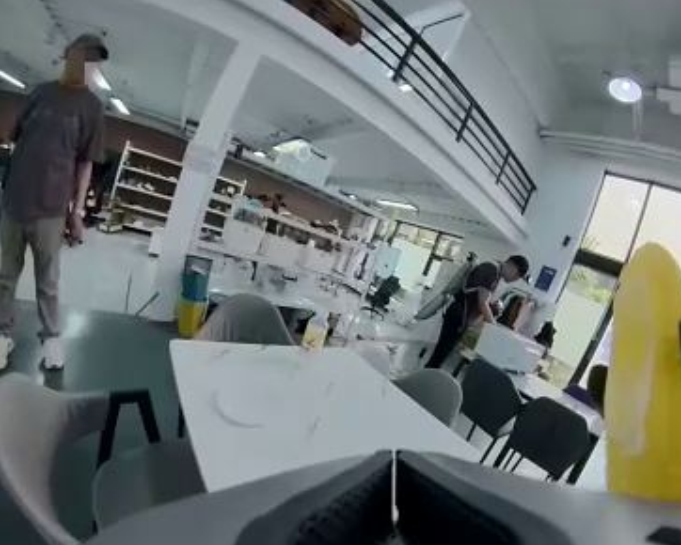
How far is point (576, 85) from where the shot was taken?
364.4 cm

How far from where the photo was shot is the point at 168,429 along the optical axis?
121.6cm

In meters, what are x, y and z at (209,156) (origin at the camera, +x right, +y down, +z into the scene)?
(-1.022, -0.905, 2.138)

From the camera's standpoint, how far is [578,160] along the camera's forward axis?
4251 mm

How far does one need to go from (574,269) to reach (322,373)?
17.494 ft

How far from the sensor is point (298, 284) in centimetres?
312.0

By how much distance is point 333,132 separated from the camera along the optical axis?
377.3 cm

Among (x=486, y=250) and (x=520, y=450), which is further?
(x=486, y=250)

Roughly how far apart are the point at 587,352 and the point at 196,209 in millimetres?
5792

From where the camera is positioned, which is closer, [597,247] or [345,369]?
[345,369]

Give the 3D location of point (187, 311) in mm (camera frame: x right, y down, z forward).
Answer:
(-1232, 281, 2187)

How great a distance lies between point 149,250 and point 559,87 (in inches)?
313.78

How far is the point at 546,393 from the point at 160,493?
206.2cm

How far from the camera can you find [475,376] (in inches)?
60.38

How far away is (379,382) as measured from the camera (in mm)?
962

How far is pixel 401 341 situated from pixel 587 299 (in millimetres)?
3443

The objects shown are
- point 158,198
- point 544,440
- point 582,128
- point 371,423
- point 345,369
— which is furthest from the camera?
point 158,198

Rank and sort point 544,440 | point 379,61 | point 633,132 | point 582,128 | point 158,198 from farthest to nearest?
point 158,198
point 582,128
point 633,132
point 379,61
point 544,440

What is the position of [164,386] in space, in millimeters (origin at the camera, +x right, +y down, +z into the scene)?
(-1076, 643, 1530)

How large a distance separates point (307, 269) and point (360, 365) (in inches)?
78.08

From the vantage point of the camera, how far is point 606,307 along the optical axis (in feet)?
11.693

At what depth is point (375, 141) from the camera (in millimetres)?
3506
